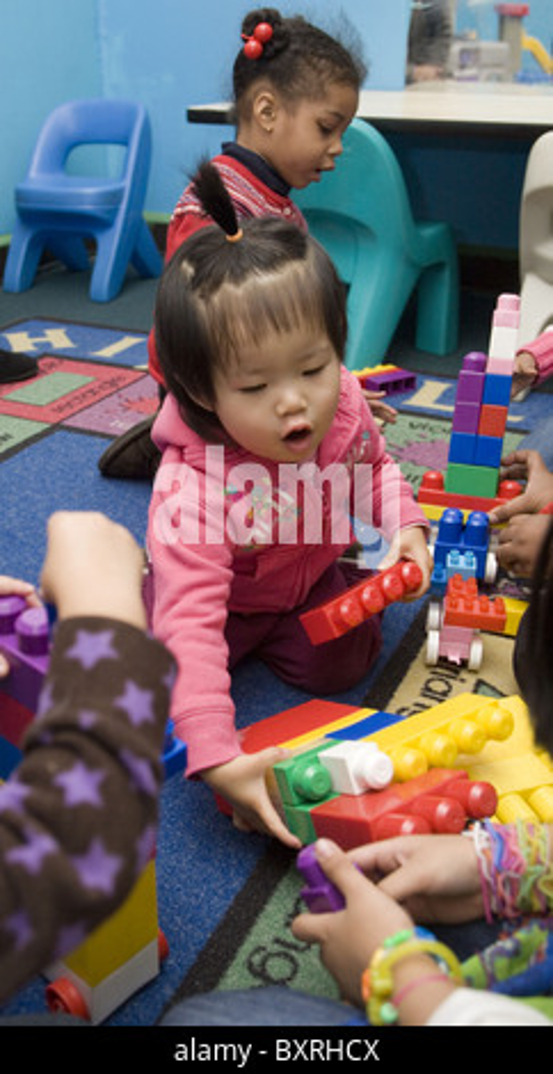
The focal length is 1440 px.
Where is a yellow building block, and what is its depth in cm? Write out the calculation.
Pixel: (444, 734)
Endpoints: (385, 752), (510, 709)
Size in the image = sqrt((510 - 385)**2 + (752 - 709)**2) = 132 px
Physical size ~ 9.2 cm
Distance = focal length * physical size / size in the image = 1440 * 9.2 / 132 = 100.4 cm
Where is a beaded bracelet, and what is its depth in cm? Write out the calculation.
Pixel: (387, 963)
Endpoints: (366, 1004), (435, 938)
Size in the image = sqrt((435 - 366)**2 + (1004 - 938)**2) = 95 px
Physical size ~ 5.0 cm
Distance = focal length * physical size / size in the image = 1440 * 5.0 / 95 = 75.8 cm
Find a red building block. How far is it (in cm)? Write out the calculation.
Pixel: (405, 810)
Endpoints: (314, 826), (494, 794)
Size in the image = sqrt((494 - 314)**2 + (826 - 794)**2) = 183 px
Physical size ~ 11.8 cm
Distance = focal length * physical size / size in the image = 1440 * 11.8 / 183 = 92.9 cm
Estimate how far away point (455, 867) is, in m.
0.860
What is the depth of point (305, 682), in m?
1.159
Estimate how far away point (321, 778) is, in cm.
94.4
